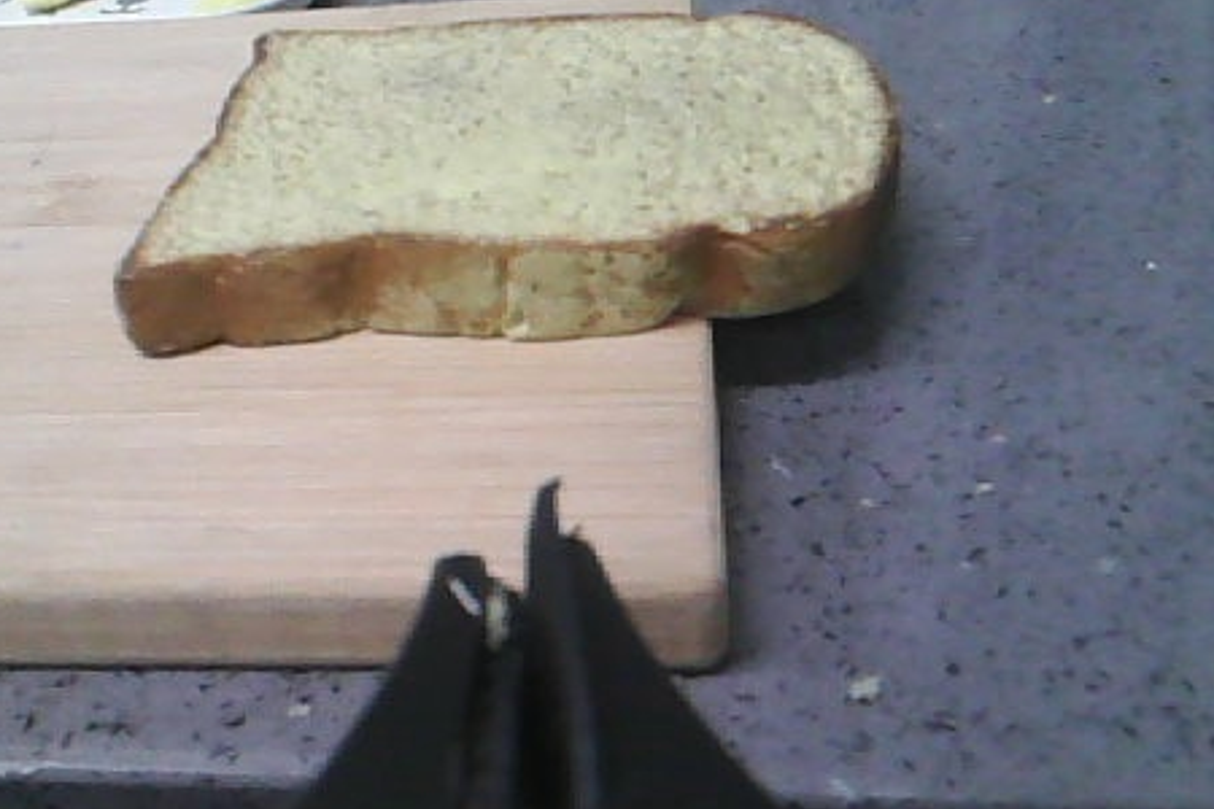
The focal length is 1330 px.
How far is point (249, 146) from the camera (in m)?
0.276
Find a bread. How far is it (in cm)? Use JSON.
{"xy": [530, 168], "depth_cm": 25.6}
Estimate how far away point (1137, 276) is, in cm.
26.5
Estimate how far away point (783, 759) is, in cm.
17.6
